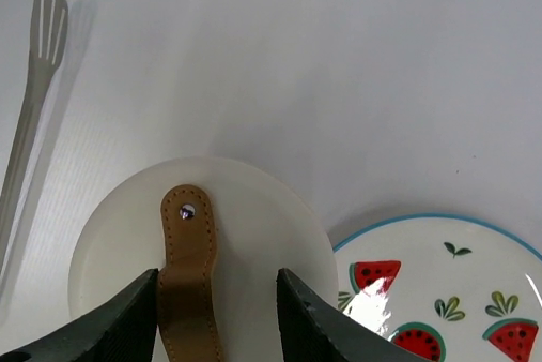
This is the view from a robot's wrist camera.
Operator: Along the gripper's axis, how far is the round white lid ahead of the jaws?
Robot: Measured along the approach axis, the fingertips are short of the round white lid by 8 mm.
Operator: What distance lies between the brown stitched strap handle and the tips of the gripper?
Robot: The straight-line distance between the gripper tips and the brown stitched strap handle is 15 mm.
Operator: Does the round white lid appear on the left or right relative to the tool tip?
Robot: Relative to the gripper, the round white lid is on the right.
